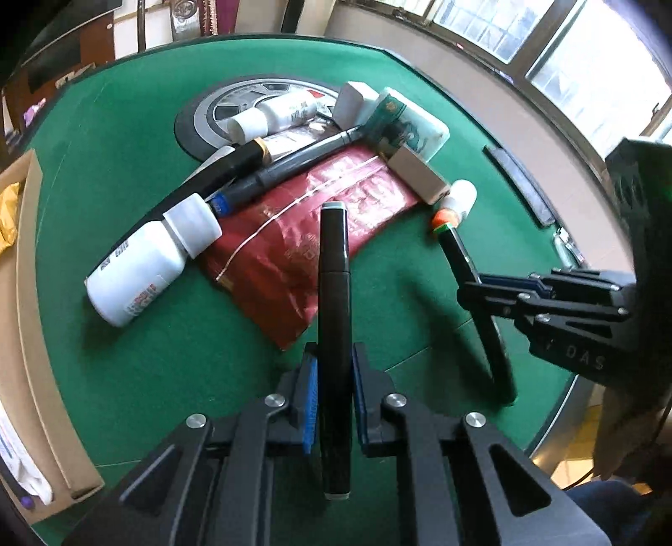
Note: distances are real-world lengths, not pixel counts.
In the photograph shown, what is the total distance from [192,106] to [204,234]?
204mm

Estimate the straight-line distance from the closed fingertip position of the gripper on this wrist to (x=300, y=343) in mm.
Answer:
20

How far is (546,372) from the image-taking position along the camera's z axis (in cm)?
18.5

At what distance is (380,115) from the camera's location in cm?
18.9

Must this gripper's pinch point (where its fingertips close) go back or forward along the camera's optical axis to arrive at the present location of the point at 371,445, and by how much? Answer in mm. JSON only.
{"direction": "back", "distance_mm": 68}

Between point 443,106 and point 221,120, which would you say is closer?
point 221,120

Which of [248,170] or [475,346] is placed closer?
[248,170]

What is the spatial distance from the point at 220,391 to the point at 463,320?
170 mm

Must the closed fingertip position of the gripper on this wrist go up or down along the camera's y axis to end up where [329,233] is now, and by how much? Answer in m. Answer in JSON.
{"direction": "up", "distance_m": 0.058}

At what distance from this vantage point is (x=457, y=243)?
161 mm

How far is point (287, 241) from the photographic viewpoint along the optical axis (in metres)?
0.135

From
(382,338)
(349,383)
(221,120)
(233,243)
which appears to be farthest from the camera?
(221,120)

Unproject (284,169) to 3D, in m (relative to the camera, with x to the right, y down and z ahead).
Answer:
(-0.033, -0.072, 0.151)

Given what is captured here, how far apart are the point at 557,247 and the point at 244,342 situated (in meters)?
0.434

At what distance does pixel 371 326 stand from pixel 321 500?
0.109m

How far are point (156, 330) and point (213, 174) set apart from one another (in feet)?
0.315

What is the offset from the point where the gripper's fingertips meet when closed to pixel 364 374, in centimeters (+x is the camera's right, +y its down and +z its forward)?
(1.1, -0.1, -3.9)

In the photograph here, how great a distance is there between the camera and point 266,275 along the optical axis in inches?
5.15

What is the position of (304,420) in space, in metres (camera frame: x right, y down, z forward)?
(-0.010, 0.041, 0.070)

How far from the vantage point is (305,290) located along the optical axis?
13.2 cm

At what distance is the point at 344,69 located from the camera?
33.4cm

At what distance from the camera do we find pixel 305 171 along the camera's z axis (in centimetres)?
16.1

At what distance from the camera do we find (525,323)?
0.099 meters

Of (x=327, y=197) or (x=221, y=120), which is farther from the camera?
(x=221, y=120)

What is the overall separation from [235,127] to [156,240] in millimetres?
117

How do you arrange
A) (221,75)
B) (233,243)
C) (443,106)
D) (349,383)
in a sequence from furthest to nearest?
1. (443,106)
2. (221,75)
3. (233,243)
4. (349,383)

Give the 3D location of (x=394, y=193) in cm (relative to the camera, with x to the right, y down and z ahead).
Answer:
(4.3, -6.5, 17.9)
